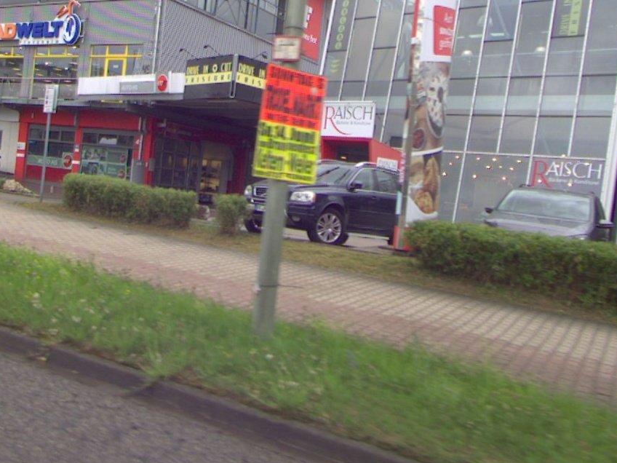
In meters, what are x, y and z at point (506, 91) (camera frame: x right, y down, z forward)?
(6.41, -4.47, 24.30)

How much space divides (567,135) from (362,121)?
25.0ft

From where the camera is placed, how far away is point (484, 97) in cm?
2489

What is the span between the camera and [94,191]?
46.3ft

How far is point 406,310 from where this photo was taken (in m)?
8.74

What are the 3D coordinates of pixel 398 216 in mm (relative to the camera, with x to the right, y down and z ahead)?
(1492, -262, 12518)

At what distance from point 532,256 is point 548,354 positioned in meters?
3.41

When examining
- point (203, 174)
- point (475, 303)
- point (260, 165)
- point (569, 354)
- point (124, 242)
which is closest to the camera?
point (260, 165)

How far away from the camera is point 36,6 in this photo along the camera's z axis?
36.1m

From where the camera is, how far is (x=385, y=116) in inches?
1066

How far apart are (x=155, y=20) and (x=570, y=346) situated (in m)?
28.2

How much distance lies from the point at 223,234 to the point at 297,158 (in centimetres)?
734

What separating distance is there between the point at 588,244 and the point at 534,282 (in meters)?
0.87

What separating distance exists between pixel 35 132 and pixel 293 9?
34979 millimetres

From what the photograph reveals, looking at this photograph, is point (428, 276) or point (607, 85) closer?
point (428, 276)

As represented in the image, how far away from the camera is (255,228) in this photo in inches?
565

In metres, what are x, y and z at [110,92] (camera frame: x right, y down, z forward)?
(-8.80, -5.93, 30.72)

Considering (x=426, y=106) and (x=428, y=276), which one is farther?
(x=426, y=106)

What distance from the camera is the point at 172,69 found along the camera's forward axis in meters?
33.3

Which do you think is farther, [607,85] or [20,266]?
[607,85]

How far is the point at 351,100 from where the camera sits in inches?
985

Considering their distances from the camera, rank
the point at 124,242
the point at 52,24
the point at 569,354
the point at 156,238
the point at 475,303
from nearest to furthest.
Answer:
the point at 569,354, the point at 475,303, the point at 124,242, the point at 156,238, the point at 52,24

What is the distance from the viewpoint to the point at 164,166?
4069 cm
